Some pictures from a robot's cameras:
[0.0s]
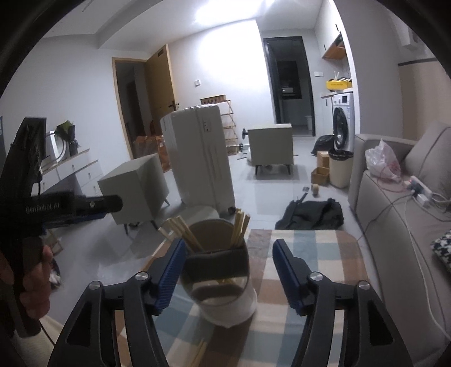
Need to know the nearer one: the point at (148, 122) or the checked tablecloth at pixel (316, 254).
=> checked tablecloth at pixel (316, 254)
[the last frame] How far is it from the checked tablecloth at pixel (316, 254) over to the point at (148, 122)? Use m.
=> 3.632
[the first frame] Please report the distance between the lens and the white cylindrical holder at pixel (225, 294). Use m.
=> 0.229
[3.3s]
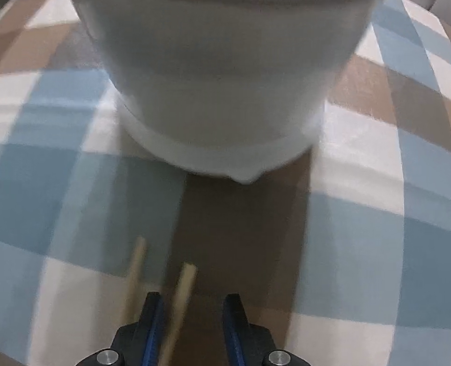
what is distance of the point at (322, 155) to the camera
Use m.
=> 0.173
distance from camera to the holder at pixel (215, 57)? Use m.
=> 0.076
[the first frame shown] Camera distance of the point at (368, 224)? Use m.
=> 0.681
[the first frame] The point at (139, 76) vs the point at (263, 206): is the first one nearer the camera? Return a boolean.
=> false
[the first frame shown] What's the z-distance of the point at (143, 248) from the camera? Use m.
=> 1.001
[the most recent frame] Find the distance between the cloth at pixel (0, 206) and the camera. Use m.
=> 0.148
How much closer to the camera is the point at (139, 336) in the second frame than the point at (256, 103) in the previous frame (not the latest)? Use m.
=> 2.321
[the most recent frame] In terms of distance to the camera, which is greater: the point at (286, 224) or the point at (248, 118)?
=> point at (286, 224)
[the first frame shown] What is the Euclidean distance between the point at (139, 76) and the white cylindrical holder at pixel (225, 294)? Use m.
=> 3.893
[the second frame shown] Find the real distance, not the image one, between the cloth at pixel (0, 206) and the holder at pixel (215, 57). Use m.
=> 0.169
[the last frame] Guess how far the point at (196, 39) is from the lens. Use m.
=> 0.070
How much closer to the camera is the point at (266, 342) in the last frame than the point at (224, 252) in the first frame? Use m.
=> 0.172
